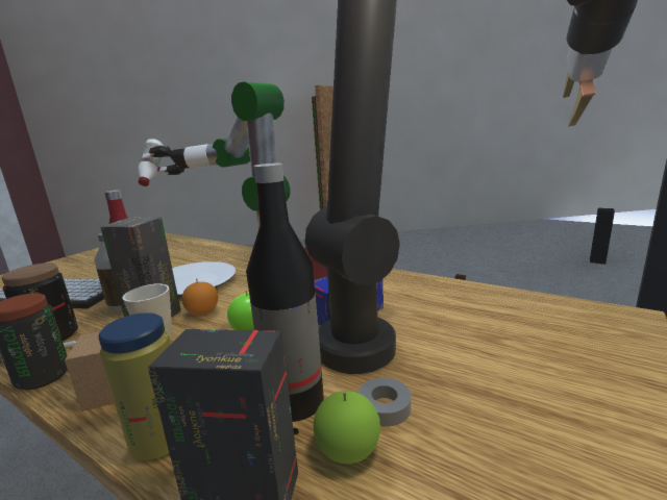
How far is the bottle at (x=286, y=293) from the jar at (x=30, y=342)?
roughly 400 millimetres
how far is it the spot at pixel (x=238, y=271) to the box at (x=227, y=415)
roughly 686 millimetres
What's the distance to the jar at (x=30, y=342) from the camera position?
roughly 525 millimetres
